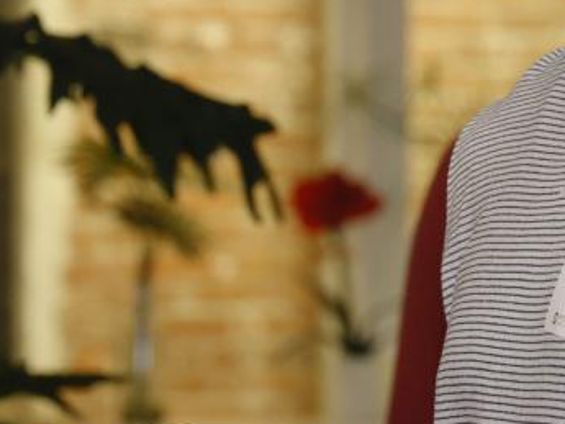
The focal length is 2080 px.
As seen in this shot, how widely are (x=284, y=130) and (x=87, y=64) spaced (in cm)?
296

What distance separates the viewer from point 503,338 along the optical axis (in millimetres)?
1732

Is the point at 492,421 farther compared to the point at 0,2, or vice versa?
the point at 0,2

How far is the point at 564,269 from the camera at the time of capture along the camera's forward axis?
1.67 m

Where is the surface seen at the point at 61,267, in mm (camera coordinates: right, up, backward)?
(-655, -164, -6345)

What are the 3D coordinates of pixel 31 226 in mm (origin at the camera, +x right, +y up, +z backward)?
(-756, -43, -6466)

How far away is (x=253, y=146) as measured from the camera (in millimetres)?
2812

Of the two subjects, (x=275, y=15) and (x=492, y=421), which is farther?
(x=275, y=15)

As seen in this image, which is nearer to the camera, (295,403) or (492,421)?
(492,421)

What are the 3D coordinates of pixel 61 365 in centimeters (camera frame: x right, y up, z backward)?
(-64, -45, -620)

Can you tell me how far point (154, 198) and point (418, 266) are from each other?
3562 mm

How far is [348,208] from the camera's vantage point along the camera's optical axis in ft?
17.4

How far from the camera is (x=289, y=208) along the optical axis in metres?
5.76

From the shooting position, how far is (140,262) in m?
5.74

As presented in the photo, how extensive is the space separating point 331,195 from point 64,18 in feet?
3.73

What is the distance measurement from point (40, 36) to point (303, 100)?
120 inches

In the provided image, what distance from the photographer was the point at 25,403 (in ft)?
19.5

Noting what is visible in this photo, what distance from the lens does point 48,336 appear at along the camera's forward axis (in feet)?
20.8

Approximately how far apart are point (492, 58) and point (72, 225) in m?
1.41

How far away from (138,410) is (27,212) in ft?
3.71

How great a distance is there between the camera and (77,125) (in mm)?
6071
